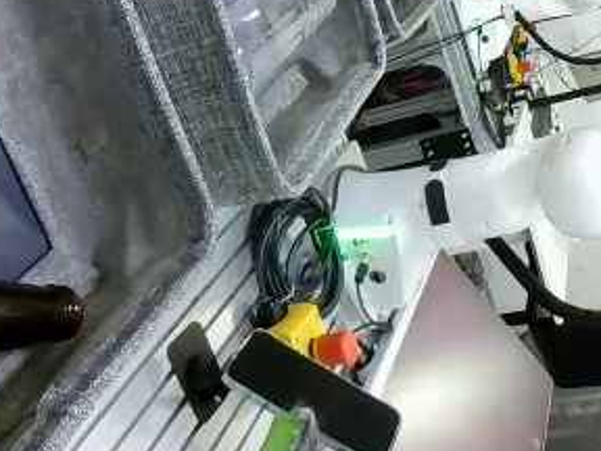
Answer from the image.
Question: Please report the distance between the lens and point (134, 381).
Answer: 631 millimeters

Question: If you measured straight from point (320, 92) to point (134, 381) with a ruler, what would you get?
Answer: 288 millimeters

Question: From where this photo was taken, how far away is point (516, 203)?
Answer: 893 millimeters

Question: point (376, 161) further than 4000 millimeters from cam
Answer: No

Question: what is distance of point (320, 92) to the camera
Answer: 605 millimeters

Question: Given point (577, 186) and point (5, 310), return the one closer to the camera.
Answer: Point (5, 310)

